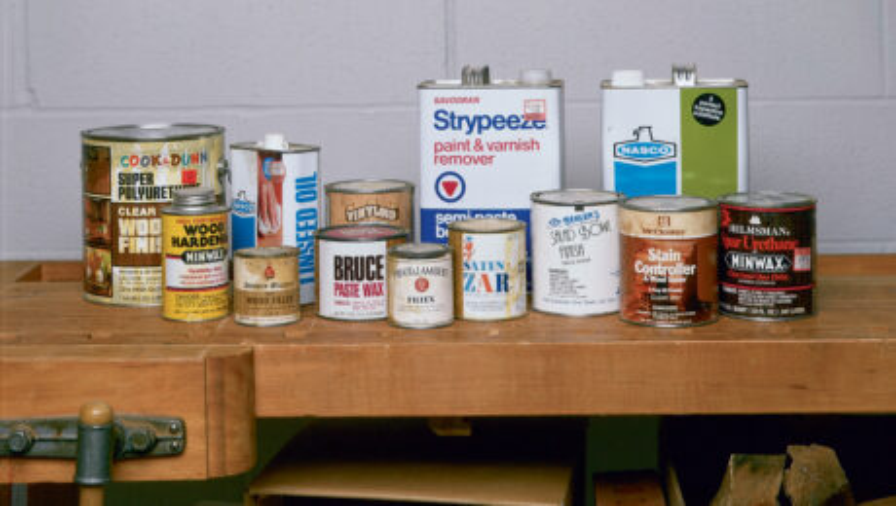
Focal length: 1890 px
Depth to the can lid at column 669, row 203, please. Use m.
Around 2.113 m.

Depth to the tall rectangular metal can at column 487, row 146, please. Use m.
Around 2.210 m.

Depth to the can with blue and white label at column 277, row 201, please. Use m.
Around 2.209 m.

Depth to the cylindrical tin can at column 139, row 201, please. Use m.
Around 2.205 m.

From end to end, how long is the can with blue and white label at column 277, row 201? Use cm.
Looks like 20.1 cm.

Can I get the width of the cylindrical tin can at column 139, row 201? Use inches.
Best guess: 6.6 in.

